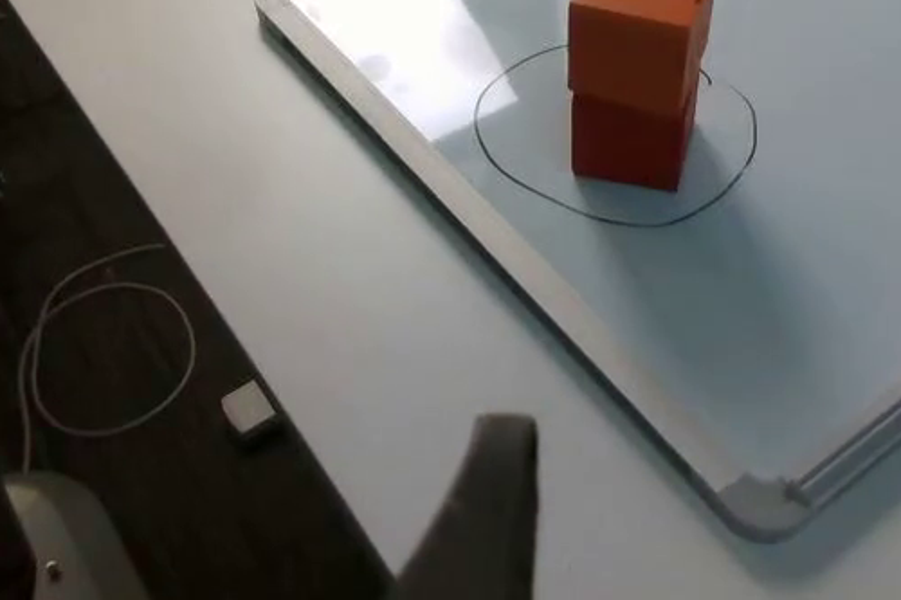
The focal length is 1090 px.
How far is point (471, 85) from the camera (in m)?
0.550
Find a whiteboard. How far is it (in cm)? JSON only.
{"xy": [864, 238], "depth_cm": 47.6}
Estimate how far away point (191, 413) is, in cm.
136.4
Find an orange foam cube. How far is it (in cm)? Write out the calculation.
Location: (644, 0)
Endpoints: (570, 12), (706, 37)
Apparent size = √((706 − 570)² + (37 − 12)²) = 138 px
Actual size ≈ 5.8 cm
Distance = focal length × actual size ÷ apparent size = 1090 × 5.8 ÷ 138 = 45.8 cm
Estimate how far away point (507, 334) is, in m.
0.455
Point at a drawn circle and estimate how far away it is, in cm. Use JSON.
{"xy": [523, 139], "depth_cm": 52.3}
